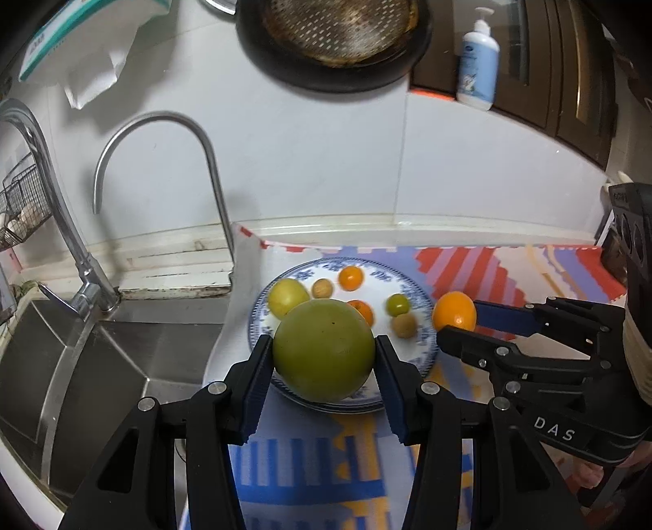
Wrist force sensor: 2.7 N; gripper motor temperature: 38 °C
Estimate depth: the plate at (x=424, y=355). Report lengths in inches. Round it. 9 inches
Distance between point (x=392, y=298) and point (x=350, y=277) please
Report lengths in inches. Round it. 2 inches
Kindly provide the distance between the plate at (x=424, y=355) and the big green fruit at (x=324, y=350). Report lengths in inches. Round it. 7 inches
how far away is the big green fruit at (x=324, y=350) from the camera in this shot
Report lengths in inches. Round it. 4 inches
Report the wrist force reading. 2.7 N.
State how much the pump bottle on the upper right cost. I can't tell the bottle's price from the photo.
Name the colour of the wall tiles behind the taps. White.
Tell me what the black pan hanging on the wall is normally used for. It is normally used for cooking food on a stove.
